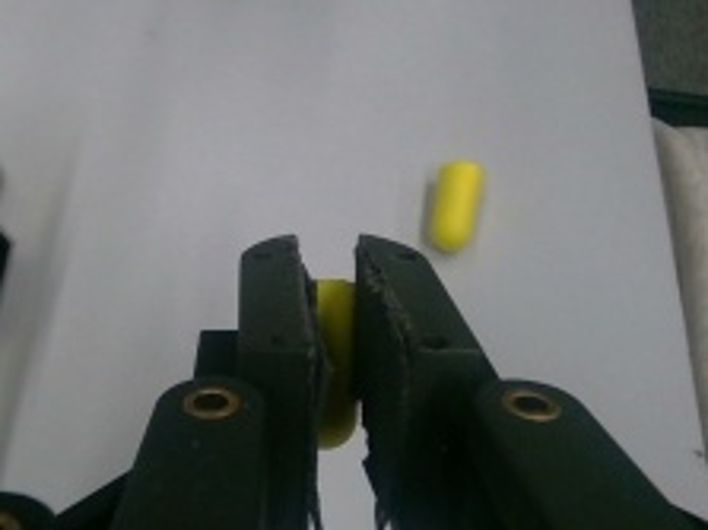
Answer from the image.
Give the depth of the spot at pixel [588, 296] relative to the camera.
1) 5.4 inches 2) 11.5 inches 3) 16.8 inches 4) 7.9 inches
4)

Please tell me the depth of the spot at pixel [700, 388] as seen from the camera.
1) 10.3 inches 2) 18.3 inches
1)

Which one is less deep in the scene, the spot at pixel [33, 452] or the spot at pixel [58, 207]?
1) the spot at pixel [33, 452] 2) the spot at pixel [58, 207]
1)

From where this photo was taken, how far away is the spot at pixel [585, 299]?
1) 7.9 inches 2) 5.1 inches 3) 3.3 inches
1)

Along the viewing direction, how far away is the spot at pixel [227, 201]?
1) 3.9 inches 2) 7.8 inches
2)

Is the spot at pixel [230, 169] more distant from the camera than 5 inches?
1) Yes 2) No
1)

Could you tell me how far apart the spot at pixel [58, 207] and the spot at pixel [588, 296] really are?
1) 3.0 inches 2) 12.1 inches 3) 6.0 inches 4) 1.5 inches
3)

